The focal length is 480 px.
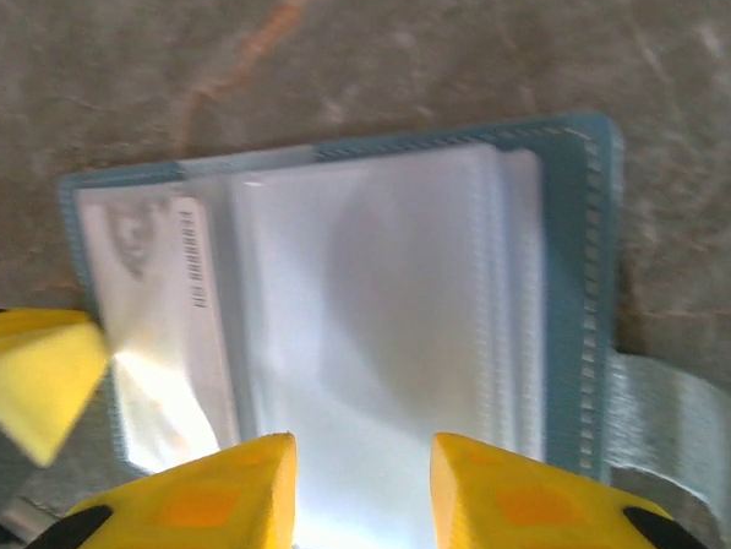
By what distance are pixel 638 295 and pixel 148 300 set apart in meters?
0.121

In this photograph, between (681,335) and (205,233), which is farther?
(205,233)

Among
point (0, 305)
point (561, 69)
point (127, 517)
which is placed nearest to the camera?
point (127, 517)

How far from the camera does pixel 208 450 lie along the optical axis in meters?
0.135

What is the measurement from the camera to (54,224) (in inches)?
6.73

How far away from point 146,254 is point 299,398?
59 mm

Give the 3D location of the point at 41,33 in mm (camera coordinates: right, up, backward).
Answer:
(-105, 78, -153)

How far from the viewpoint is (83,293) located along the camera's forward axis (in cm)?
16.8

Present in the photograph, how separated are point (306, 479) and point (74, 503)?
148 millimetres

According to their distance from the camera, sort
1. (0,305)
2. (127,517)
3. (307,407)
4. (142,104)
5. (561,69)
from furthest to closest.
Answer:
(0,305) > (142,104) > (307,407) > (561,69) > (127,517)

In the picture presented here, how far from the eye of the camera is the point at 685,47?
73 mm

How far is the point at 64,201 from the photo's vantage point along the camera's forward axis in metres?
0.165

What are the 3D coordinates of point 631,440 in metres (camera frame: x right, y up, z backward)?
(0.047, -0.030, -0.085)

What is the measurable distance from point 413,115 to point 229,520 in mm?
78

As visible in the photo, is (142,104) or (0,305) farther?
(0,305)

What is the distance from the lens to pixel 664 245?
0.079 metres

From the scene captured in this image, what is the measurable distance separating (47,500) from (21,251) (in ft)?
0.392

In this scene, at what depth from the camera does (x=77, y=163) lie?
0.157 m

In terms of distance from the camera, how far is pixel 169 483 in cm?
7.1

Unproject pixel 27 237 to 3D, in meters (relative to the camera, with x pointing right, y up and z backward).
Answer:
(-0.130, 0.014, -0.182)

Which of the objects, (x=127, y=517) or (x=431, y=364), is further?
(x=431, y=364)

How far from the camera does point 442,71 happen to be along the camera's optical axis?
9.2cm

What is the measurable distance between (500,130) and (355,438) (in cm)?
7.3
